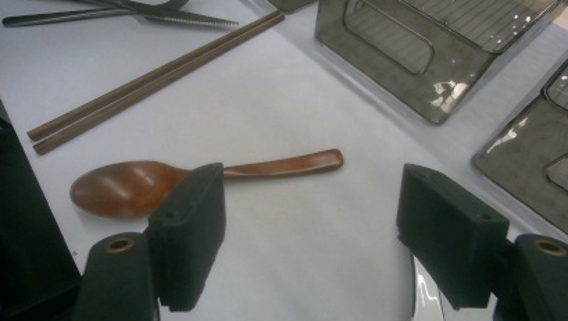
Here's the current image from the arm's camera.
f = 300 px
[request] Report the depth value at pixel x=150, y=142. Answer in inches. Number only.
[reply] 9.2
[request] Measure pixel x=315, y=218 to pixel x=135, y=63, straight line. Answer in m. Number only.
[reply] 0.214
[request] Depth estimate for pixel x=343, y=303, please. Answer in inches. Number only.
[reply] 7.1
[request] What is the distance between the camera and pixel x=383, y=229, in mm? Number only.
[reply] 206
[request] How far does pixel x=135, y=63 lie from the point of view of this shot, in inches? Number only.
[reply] 10.8
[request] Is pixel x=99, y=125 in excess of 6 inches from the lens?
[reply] yes
